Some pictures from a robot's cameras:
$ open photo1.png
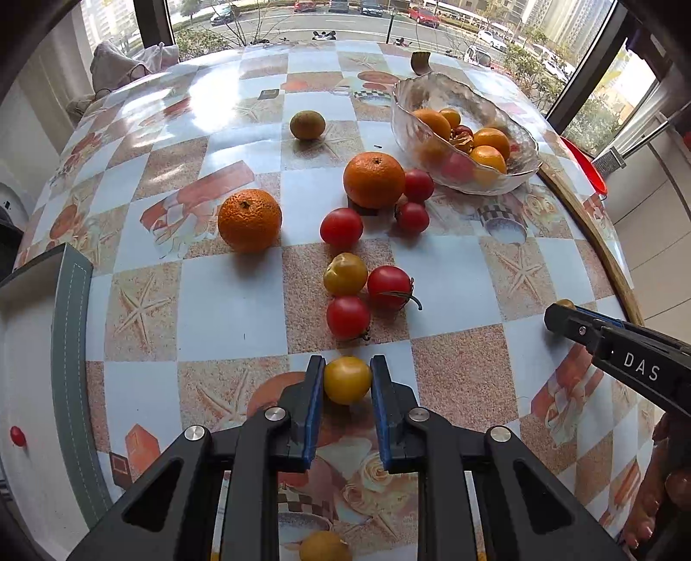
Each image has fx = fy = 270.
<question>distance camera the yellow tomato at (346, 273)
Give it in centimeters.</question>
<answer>13.1 centimetres</answer>
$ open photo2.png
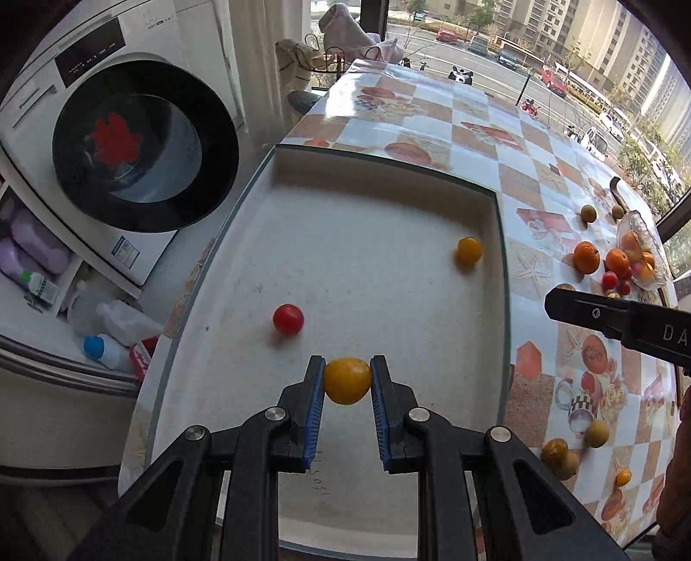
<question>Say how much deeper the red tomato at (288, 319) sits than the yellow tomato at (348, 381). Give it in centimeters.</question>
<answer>6.3 centimetres</answer>
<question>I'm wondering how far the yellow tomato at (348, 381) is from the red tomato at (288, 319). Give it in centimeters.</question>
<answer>7.5 centimetres</answer>
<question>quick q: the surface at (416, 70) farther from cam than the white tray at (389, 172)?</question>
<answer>yes</answer>
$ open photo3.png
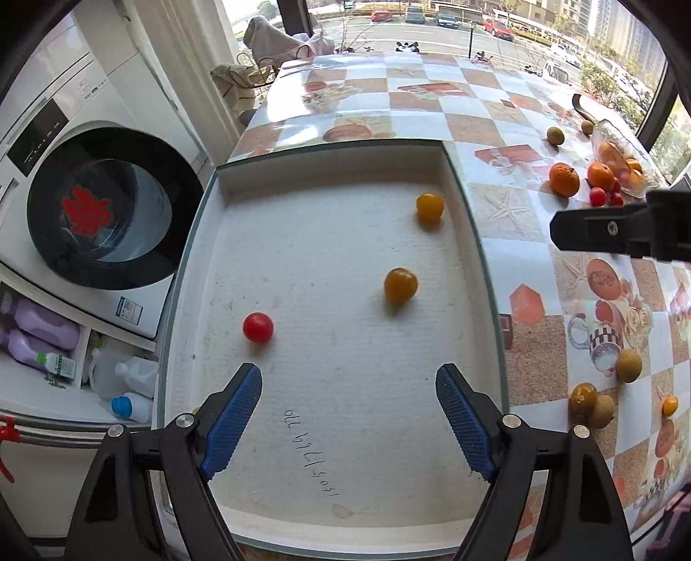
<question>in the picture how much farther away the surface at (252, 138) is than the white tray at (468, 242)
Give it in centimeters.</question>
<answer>11.7 centimetres</answer>
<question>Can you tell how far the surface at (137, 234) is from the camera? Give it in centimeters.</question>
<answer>58.5 centimetres</answer>
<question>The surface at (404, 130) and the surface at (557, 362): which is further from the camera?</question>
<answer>the surface at (404, 130)</answer>
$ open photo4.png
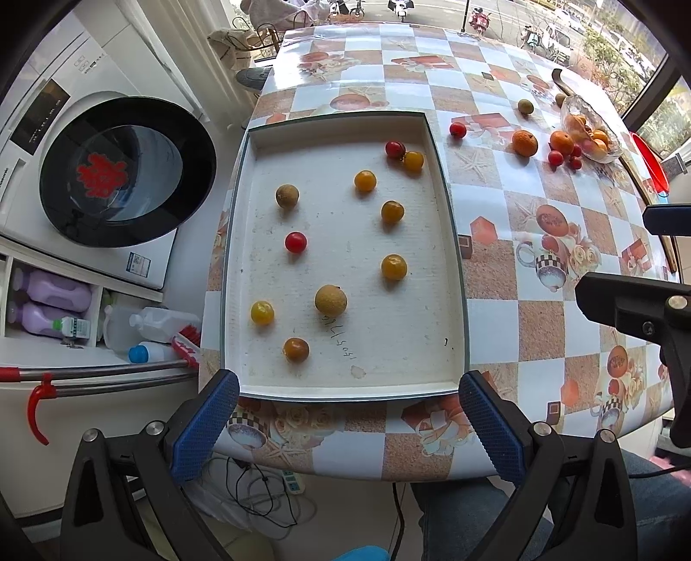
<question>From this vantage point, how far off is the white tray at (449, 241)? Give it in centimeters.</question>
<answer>22.9 centimetres</answer>
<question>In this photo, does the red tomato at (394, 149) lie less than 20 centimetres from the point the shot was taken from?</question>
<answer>no</answer>
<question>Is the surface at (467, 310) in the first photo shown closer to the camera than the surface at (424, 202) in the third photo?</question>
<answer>yes</answer>
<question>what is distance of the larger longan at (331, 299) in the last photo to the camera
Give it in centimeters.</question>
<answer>21.9 centimetres</answer>
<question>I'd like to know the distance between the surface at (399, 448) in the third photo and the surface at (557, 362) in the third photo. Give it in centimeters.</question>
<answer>13.0 centimetres</answer>
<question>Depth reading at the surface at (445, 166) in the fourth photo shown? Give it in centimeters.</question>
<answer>26.5 centimetres</answer>
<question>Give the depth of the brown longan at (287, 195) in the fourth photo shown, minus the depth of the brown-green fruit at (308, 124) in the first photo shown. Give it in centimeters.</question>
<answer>7.4 centimetres</answer>
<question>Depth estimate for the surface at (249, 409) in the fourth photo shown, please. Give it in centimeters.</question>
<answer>23.3 centimetres</answer>
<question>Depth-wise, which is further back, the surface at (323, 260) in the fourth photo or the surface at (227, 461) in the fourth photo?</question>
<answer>the surface at (227, 461) in the fourth photo</answer>
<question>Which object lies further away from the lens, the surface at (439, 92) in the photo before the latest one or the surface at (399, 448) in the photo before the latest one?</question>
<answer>the surface at (439, 92) in the photo before the latest one</answer>
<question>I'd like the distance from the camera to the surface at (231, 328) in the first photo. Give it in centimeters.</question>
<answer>13.6 centimetres</answer>
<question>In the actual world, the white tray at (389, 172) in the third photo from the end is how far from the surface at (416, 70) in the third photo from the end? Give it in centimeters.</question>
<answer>37.1 centimetres</answer>
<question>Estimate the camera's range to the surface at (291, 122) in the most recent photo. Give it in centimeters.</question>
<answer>25.8 centimetres</answer>
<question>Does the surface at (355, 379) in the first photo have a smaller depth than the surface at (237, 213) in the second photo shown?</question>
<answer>yes</answer>
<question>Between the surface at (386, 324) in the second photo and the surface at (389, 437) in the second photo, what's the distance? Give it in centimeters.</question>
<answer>11.8 centimetres</answer>
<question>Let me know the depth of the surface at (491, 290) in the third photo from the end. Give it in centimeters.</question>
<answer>19.2 centimetres</answer>
